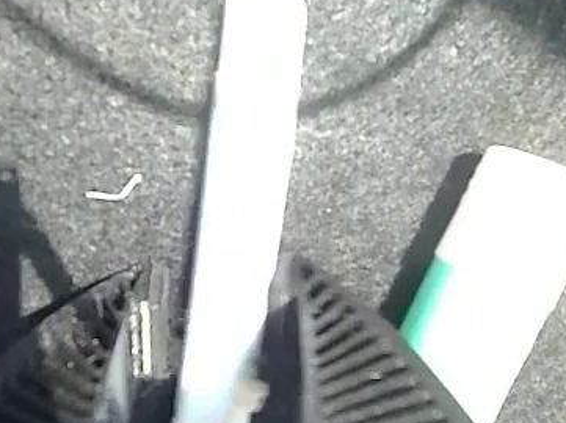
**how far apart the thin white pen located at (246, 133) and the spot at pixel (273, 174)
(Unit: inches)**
Straight line: 0.3 in.

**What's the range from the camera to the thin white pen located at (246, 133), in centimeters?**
11.9 cm.

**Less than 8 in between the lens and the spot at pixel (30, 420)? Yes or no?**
yes

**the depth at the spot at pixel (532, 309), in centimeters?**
Around 12.9 cm.

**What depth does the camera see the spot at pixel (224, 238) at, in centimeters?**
The spot at pixel (224, 238) sits about 11.8 cm away.

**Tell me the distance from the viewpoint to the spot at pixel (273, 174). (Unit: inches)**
Looks like 4.8 in.

